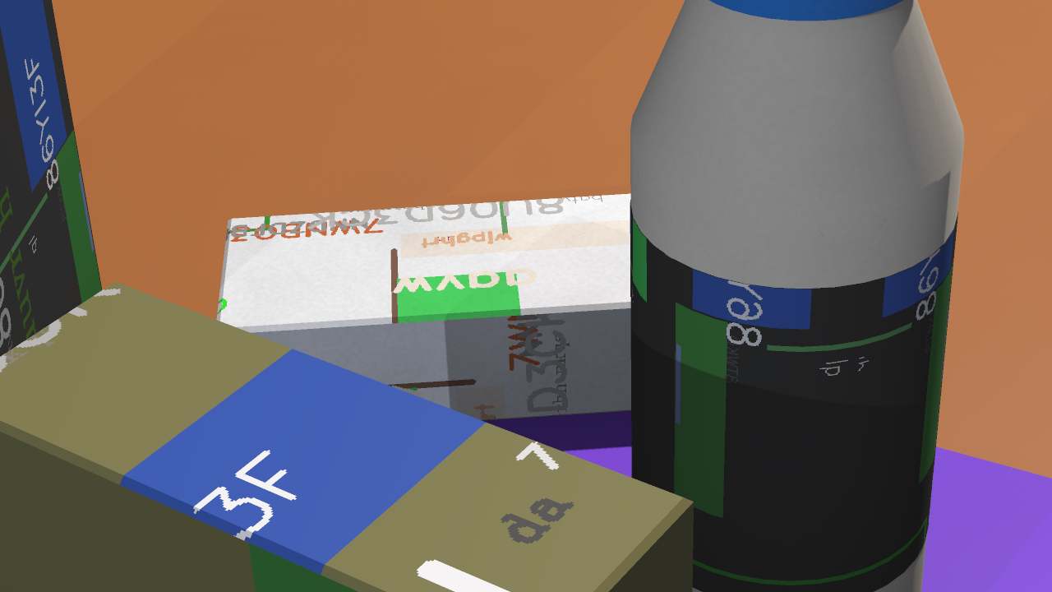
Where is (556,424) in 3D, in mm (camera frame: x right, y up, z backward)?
(5, -23, -352)

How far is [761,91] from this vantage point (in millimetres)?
251

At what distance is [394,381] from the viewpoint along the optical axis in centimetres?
34.7

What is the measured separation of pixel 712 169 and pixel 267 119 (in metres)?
0.216

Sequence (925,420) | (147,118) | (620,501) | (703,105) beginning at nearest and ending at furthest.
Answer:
(620,501), (703,105), (925,420), (147,118)

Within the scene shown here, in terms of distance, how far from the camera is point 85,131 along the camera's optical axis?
0.452m

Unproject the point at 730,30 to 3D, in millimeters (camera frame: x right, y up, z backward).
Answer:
(26, 33, -252)

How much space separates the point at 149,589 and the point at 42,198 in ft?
0.390

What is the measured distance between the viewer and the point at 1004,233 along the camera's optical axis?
1.317ft

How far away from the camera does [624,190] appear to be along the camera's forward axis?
421mm

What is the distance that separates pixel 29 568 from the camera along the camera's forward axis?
24.0 cm

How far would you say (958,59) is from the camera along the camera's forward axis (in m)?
0.467

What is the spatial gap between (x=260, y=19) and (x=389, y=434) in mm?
291

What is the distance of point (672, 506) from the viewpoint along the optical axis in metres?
0.213

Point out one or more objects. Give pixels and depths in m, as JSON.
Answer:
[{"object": "box", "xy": [449, 299], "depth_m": 0.345}]

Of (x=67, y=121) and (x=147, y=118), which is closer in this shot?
(x=67, y=121)

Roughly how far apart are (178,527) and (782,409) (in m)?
0.089

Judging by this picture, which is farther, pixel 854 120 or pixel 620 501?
pixel 854 120
